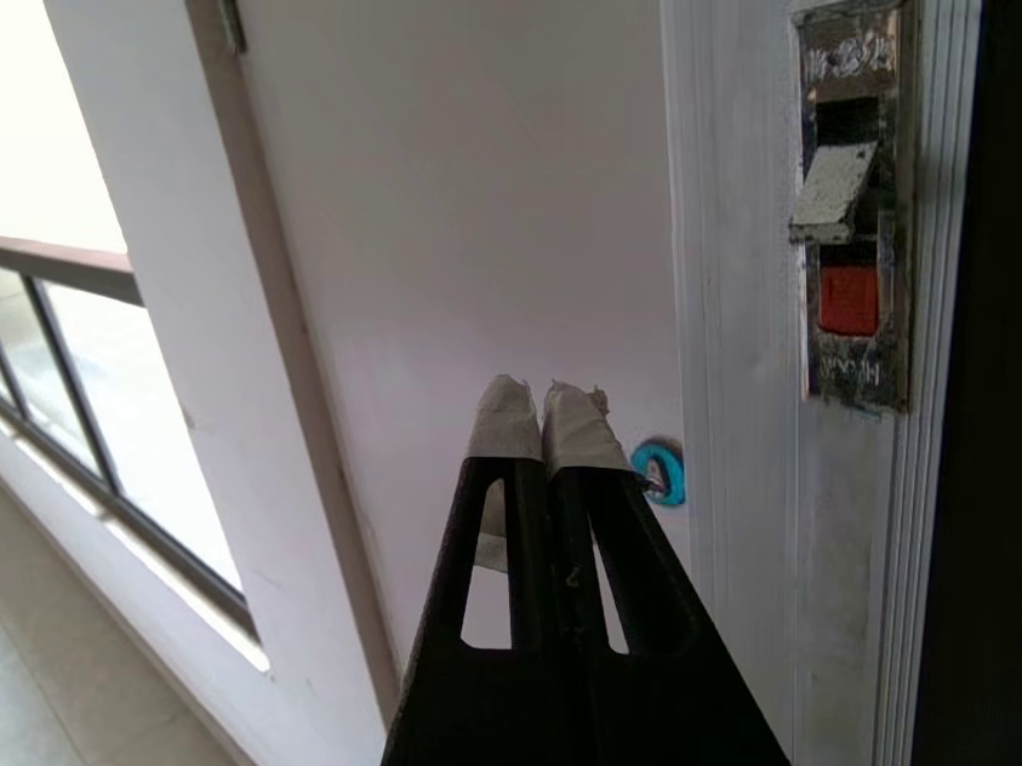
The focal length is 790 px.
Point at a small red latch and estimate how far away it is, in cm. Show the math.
Position in the image: (850, 298)
Endpoints: (849, 266), (849, 336)
Span in the image = 336 - 266 = 70 px
Actual span: about 1.5 cm
Distance = focal length * actual span / span in the image = 790 * 1.5 / 70 = 16.9 cm
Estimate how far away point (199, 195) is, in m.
0.841
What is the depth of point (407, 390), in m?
0.737
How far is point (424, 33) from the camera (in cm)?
53.2
